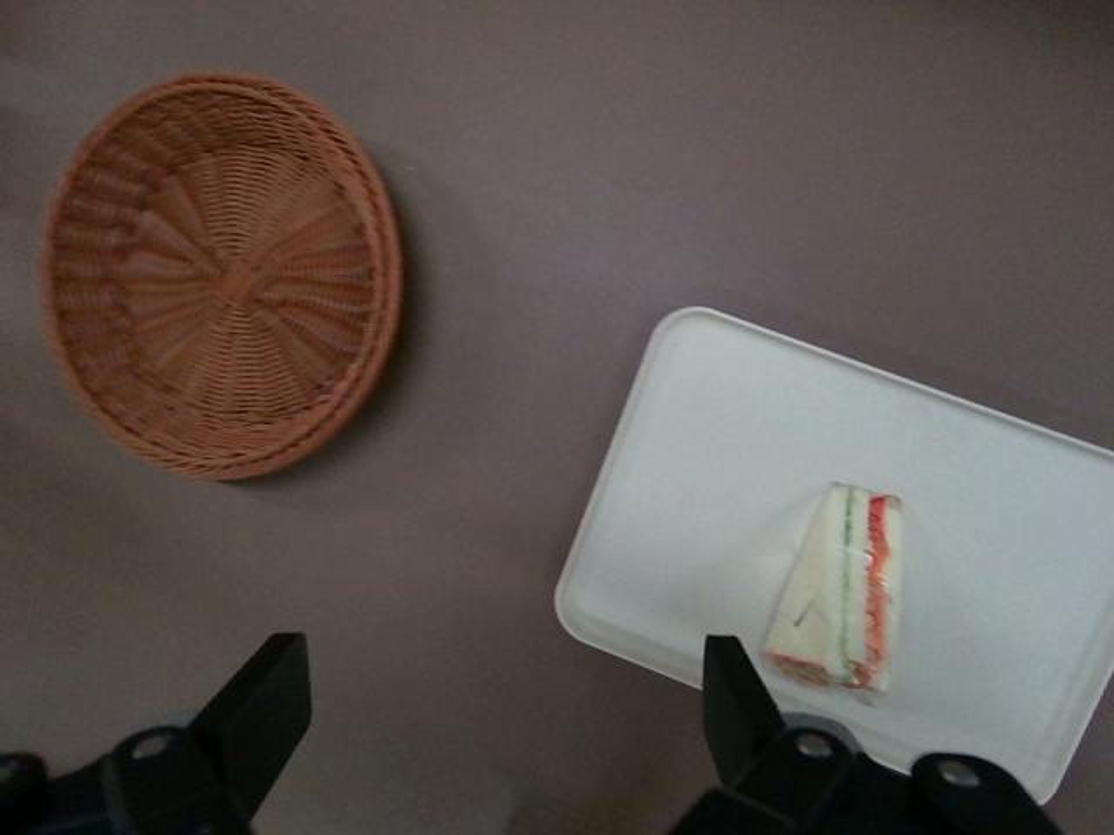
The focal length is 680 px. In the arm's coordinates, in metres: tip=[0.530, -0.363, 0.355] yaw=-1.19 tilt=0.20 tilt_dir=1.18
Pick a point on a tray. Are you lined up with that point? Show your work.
Tray: pixel (744, 416)
Where the gripper would land: (610, 482)
Offset right in the image ≈ 0.098 m
Offset up in the image ≈ 0.049 m
Image right, in the arm's axes = (cos(yaw), sin(yaw)) = (cos(-1.19), sin(-1.19)) = (0.372, -0.928)
Image up, in the arm's axes = (-sin(yaw), cos(yaw)) = (0.928, 0.372)
Move = offset right × image right + offset up × image up = 0.098 × (0.372, -0.928) + 0.049 × (0.928, 0.372) = (0.082, -0.073) m
Target = tip + move = (0.530, -0.363) + (0.082, -0.073) = (0.612, -0.436) m
Length of the move = √(0.082² + (-0.073)²) = 0.110 m
Lined up (within 0.02 m)? 0.110 ≥ 0.02, so no
